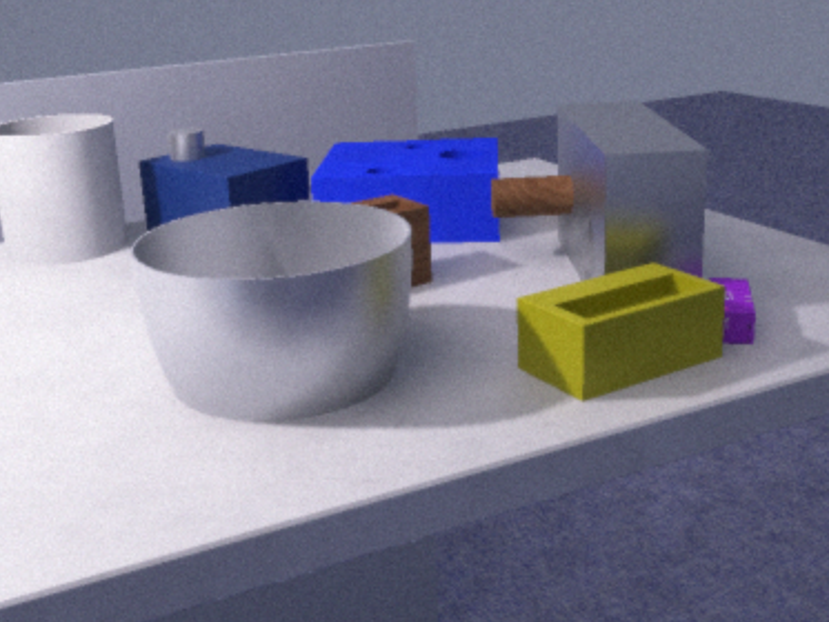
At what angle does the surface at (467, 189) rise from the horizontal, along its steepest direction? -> 90 deg
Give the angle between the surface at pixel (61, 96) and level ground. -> 90 deg
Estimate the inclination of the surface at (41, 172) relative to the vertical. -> 0 deg
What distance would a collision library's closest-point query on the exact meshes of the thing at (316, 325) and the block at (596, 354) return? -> 0.062 m
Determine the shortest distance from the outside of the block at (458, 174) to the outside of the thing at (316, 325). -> 0.189 m
